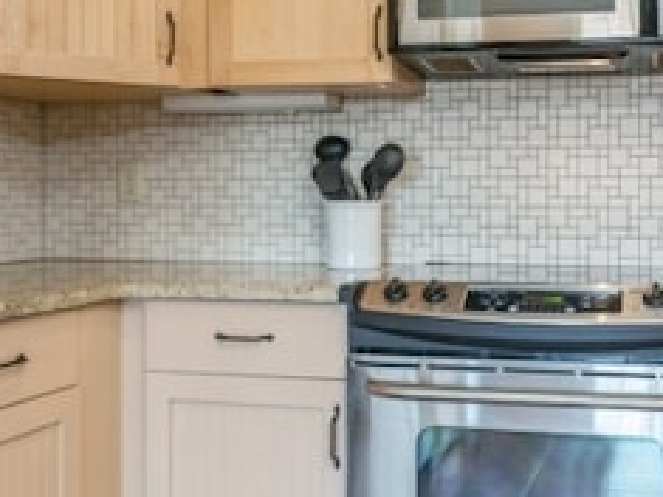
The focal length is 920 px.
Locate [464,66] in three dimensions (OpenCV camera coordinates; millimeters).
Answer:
(323, -436, 2168)

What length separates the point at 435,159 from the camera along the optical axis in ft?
7.99

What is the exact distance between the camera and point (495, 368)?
1.78 metres

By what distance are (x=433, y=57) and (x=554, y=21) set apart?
0.30 metres

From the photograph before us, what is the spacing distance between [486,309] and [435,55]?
62 cm

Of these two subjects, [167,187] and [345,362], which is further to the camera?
[167,187]

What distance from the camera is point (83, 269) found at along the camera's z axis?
8.00 feet

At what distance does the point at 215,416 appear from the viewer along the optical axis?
204 cm

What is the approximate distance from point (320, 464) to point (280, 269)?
0.65 meters

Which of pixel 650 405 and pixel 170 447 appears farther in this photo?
pixel 170 447

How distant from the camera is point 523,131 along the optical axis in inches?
92.6

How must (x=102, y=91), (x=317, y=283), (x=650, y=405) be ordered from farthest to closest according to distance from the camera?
(x=102, y=91) → (x=317, y=283) → (x=650, y=405)

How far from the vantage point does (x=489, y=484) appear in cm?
180

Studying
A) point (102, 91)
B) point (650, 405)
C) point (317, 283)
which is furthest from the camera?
point (102, 91)

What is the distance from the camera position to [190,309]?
6.71 ft

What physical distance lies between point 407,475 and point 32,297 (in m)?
0.80

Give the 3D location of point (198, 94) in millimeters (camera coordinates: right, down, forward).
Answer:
(-336, -404, 2466)

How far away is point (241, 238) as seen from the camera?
2622 mm

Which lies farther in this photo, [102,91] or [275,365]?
[102,91]

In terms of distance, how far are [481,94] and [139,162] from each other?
1.00 m

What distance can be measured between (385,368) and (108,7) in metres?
1.08

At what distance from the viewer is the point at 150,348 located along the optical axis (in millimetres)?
2084

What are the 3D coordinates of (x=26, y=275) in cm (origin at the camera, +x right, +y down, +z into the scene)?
(-71, 6, 229)
